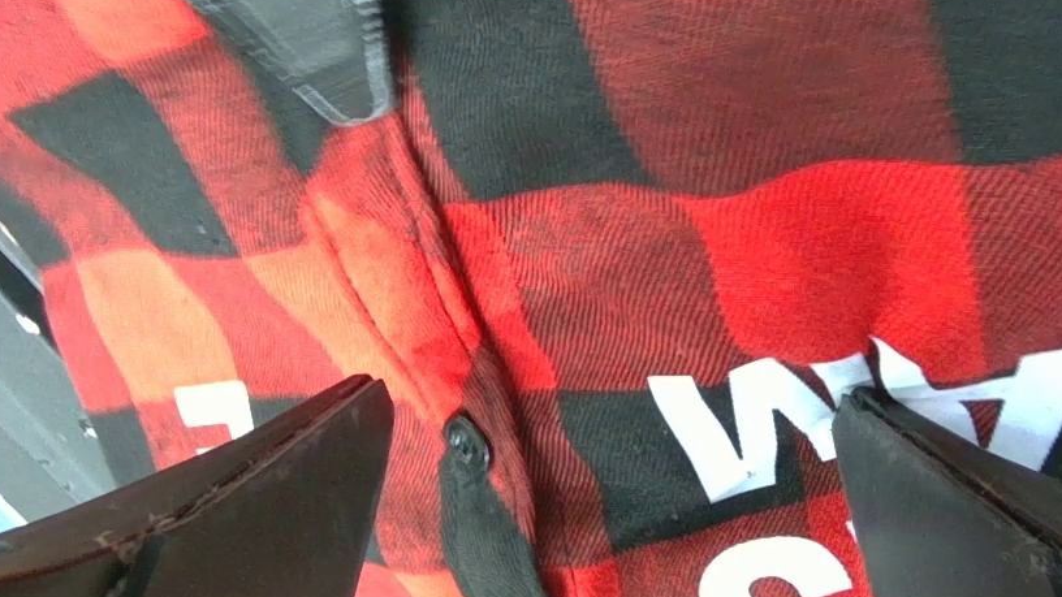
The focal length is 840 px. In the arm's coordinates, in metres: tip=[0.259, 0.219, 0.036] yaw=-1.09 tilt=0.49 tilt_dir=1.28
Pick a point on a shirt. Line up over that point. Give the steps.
Shirt: pixel (950, 120)
Where the gripper would land: (617, 395)
Error right in the image ≈ 0.046 m
Error up in the image ≈ 0.056 m
Image right, in the arm's axes = (cos(yaw), sin(yaw)) = (cos(-1.09), sin(-1.09)) = (0.462, -0.887)
Image up, in the arm's axes = (-sin(yaw), cos(yaw)) = (0.887, 0.462)
Move = error right × image right + error up × image up = 0.046 × (0.462, -0.887) + 0.056 × (0.887, 0.462) = (0.071, -0.015) m
Target = tip + move = (0.259, 0.219) + (0.071, -0.015) = (0.330, 0.204) m
Distance to move = √(0.071² + (-0.015)²) = 0.073 m
Lined up already (within 0.02 m)? 0.073 ≥ 0.02, so no
